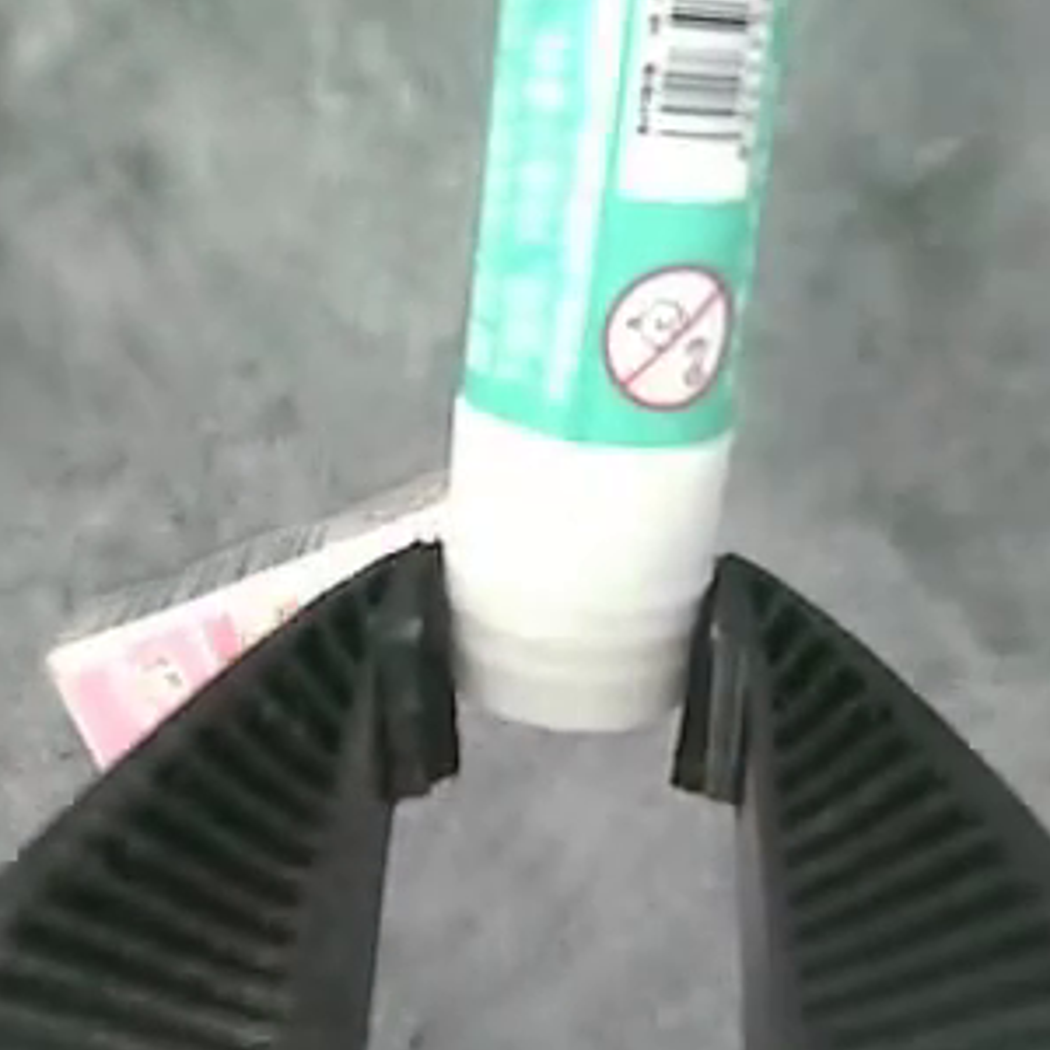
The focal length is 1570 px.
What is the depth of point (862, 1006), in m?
0.086
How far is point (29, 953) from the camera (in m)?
0.085
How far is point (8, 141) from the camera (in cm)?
17.8
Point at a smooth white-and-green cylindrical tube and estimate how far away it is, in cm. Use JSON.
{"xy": [656, 113], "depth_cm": 11.2}
